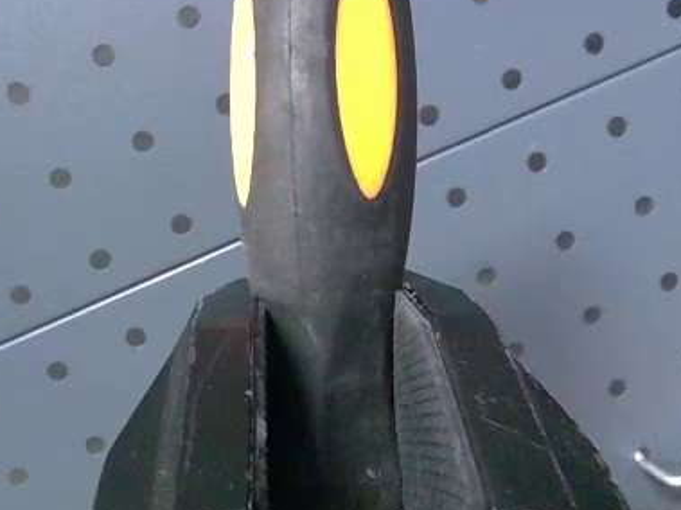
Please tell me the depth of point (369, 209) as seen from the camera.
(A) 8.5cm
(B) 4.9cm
A

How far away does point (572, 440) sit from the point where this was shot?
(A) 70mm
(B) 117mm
A

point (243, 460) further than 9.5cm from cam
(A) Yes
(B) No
B

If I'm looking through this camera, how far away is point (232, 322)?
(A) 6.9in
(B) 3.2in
B

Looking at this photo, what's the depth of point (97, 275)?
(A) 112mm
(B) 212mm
B

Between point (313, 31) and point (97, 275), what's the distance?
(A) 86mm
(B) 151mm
B

